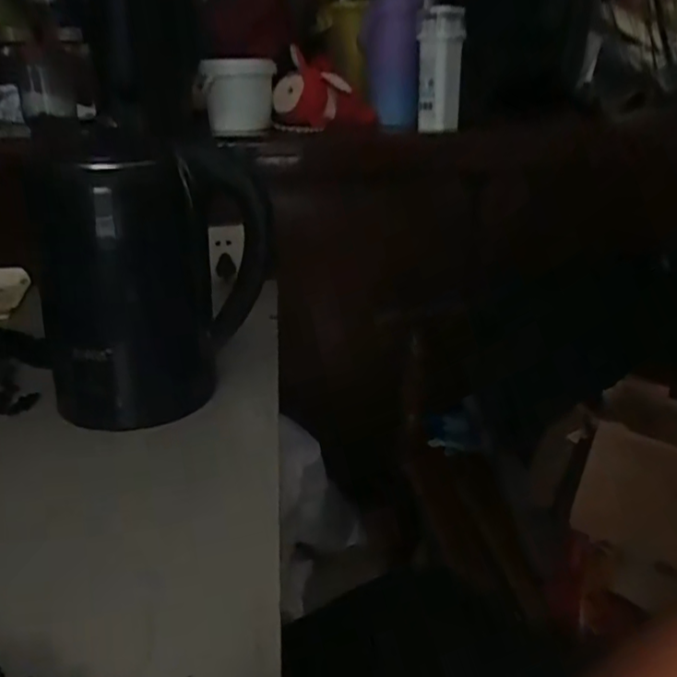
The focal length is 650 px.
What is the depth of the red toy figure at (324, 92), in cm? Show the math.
Edge pixels: (273, 109), (372, 109)
Real size ~ 14.4 cm
Size in the image = 372 - 273 = 99 px
Distance from the camera = focal length * real size / size in the image = 650 * 14.4 / 99 = 94.5 cm
